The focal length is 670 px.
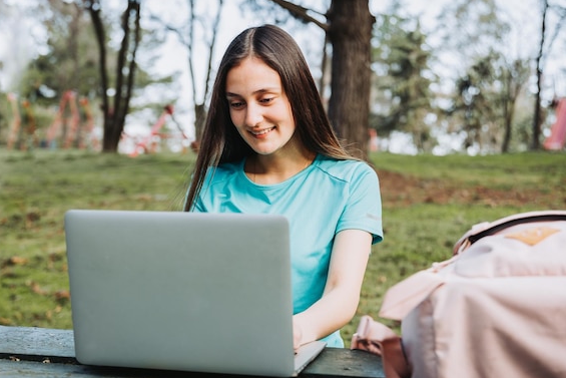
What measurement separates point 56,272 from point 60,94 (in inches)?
806

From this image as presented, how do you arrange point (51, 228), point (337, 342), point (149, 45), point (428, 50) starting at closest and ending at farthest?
point (337, 342), point (51, 228), point (428, 50), point (149, 45)

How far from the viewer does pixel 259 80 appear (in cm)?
169

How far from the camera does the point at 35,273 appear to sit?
5.21 metres

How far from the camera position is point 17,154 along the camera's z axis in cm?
1057

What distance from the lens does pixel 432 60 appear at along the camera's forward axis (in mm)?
21025

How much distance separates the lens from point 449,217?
5739mm

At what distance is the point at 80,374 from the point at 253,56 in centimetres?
87

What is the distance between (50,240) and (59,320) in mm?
1661

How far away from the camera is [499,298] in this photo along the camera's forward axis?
0.94 m

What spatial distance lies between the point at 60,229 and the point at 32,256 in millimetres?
786

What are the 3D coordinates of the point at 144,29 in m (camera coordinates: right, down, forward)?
(-4.59, -5.29, 22.43)

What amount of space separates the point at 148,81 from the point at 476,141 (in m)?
12.4

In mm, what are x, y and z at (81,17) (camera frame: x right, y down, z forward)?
(-6541, -5566, 21945)

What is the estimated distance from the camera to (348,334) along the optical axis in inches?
158

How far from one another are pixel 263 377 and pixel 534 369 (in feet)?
1.53

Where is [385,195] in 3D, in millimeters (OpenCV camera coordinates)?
(1006, 59, 6621)

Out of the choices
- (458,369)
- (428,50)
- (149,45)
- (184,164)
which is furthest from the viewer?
(149,45)

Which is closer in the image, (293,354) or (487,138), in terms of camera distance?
(293,354)

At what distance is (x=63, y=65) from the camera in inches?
943

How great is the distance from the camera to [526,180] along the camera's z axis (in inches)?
281

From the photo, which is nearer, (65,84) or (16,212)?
(16,212)

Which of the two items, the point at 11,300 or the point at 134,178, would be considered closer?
the point at 11,300
